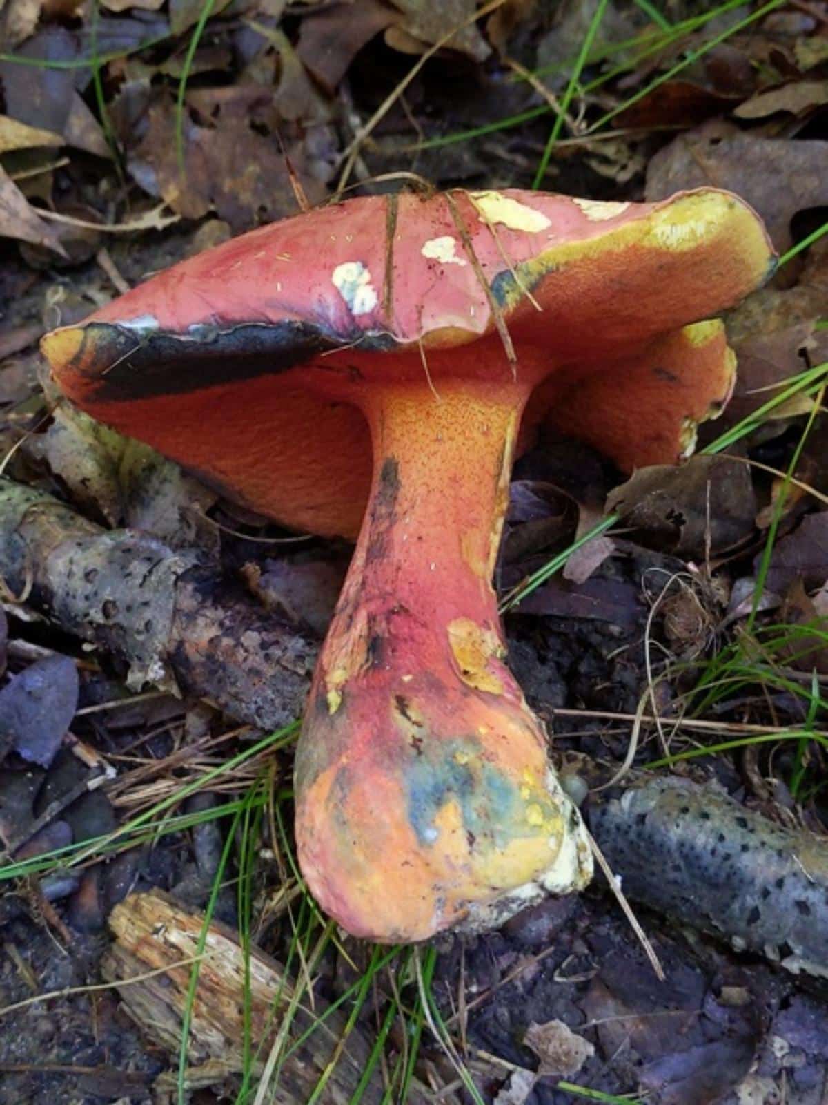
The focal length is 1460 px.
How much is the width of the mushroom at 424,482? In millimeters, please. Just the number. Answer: 124
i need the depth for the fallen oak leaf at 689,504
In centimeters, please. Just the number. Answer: 30.8
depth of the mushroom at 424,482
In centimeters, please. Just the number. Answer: 26.0
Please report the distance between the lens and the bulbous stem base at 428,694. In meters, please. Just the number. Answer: 0.240
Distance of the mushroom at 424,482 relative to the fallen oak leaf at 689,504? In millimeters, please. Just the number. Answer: 74
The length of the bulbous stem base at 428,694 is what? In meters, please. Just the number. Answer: 0.091
